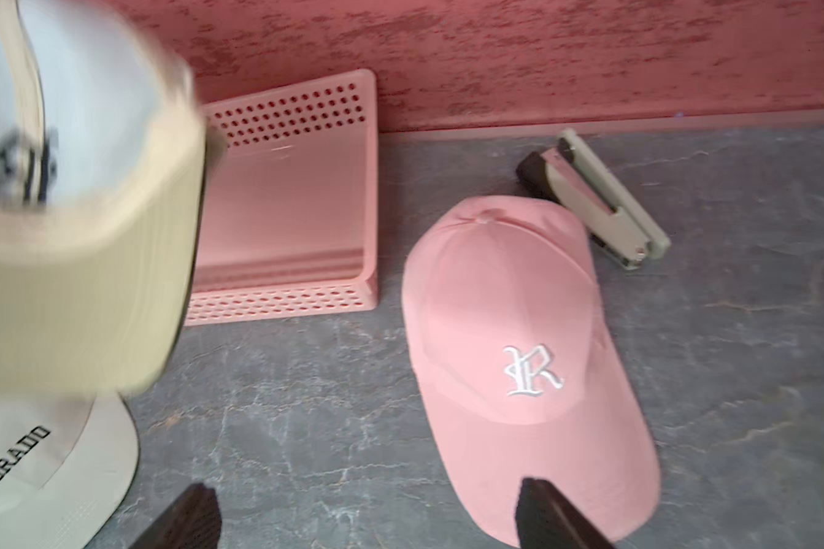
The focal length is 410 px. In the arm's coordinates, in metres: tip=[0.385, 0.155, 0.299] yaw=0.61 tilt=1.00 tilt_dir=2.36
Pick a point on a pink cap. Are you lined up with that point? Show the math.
Pink cap: pixel (512, 356)
Going straight down, the gripper lands at: (457, 519)
Offset right in the picture ≈ 0.056 m
Offset up in the picture ≈ 0.095 m
Picture right, in the arm's axes = (cos(yaw), sin(yaw)) = (cos(0.61), sin(0.61)) = (0.820, 0.573)
Picture up, in the arm's axes = (-sin(yaw), cos(yaw)) = (-0.573, 0.820)
Move = offset right * picture right + offset up * picture up = 0.056 * (0.820, 0.573) + 0.095 * (-0.573, 0.820) = (-0.009, 0.110) m
New position = tip + move = (0.385, 0.155) + (-0.009, 0.110) = (0.376, 0.265) m
Length of the move = sqrt((-0.009)^2 + 0.110^2) = 0.110 m
Lined up (within 0.02 m)? 0.110 >= 0.02, so no
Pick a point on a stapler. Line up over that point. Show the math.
Stapler: pixel (603, 203)
Going straight down, the gripper lands at: (457, 519)
Offset right in the picture ≈ 0.163 m
Offset up in the picture ≈ 0.246 m
Picture right, in the arm's axes = (cos(yaw), sin(yaw)) = (cos(0.61), sin(0.61)) = (0.820, 0.573)
Picture up, in the arm's axes = (-sin(yaw), cos(yaw)) = (-0.573, 0.820)
Move = offset right * picture right + offset up * picture up = 0.163 * (0.820, 0.573) + 0.246 * (-0.573, 0.820) = (-0.007, 0.295) m
New position = tip + move = (0.385, 0.155) + (-0.007, 0.295) = (0.378, 0.450) m
Length of the move = sqrt((-0.007)^2 + 0.295^2) = 0.295 m
Already lined up (within 0.02 m)? 0.295 >= 0.02, so no
